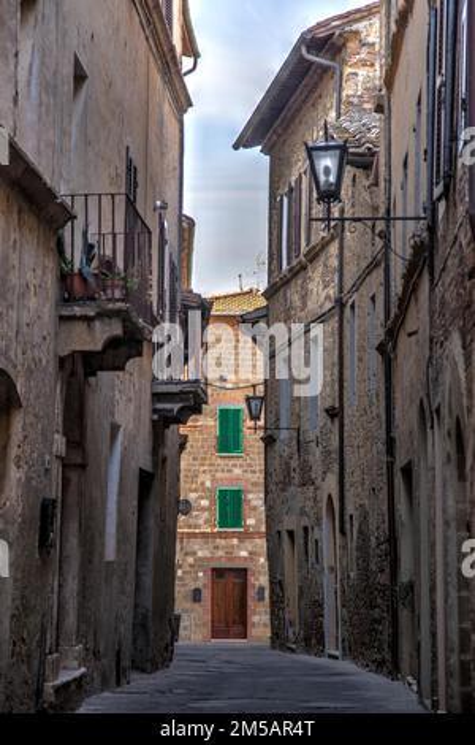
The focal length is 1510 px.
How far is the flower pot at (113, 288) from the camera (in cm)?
1353.9
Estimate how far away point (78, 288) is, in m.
12.977
